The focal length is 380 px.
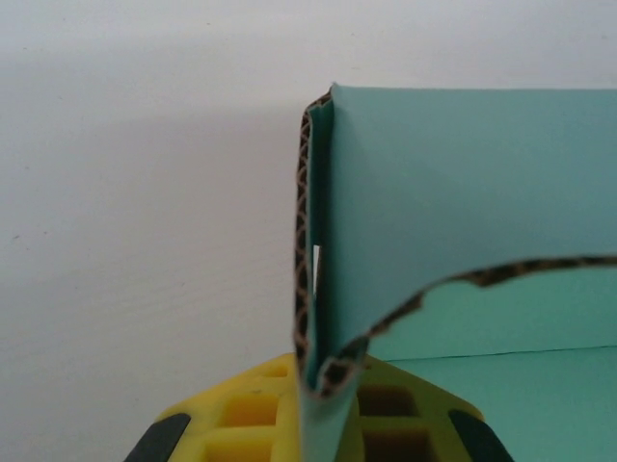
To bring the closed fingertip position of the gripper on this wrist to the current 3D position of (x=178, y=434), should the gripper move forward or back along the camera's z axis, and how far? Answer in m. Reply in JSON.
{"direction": "back", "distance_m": 0.035}

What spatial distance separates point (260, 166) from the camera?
0.518ft

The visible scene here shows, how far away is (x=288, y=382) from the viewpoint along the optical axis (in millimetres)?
74

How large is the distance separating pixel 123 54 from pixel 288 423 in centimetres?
17.1

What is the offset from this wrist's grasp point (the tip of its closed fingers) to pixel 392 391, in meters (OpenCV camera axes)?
(0.014, -0.005, -0.023)

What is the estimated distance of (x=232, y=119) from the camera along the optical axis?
0.16 metres

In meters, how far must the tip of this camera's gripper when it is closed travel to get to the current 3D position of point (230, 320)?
0.05

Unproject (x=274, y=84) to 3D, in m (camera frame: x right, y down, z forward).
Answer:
(-0.015, -0.069, 0.178)

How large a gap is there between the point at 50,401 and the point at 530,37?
0.31 metres

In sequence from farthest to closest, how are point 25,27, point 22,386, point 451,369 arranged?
point 25,27 > point 451,369 > point 22,386

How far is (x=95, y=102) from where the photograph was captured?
15.3 centimetres

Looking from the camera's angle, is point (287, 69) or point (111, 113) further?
point (287, 69)

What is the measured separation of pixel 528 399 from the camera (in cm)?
14.0

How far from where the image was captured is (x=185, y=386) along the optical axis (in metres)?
0.12

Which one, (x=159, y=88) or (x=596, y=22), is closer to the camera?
(x=159, y=88)

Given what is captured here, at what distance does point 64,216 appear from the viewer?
0.13 m

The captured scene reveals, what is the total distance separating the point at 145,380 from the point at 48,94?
11.9 cm

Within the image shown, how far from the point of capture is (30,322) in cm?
11.7

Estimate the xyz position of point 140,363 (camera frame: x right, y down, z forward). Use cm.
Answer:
(-5.2, 4.2, 11.9)

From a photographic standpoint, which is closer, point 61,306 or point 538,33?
point 61,306

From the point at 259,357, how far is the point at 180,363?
2.6 centimetres

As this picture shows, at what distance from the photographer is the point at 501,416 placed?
0.14m

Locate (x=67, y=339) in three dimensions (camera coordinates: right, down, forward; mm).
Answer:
(-74, 34, 117)

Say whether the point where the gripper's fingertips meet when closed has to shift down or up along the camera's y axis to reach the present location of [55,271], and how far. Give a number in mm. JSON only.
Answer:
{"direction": "up", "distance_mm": 21}

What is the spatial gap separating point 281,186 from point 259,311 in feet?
0.17

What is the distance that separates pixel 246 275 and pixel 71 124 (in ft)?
0.30

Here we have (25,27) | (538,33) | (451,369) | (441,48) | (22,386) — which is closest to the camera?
(22,386)
